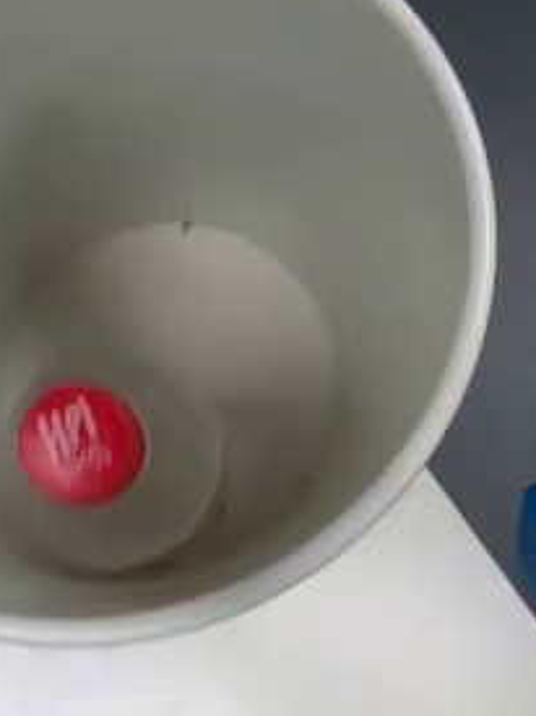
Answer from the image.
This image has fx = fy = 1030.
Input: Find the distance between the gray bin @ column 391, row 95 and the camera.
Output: 0.295 m.
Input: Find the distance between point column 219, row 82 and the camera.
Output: 0.368 m.
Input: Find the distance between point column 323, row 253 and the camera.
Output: 0.448 m.
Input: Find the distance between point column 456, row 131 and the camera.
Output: 0.266 m.
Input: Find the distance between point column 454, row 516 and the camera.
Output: 0.469 m.
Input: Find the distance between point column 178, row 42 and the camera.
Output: 0.348 m.
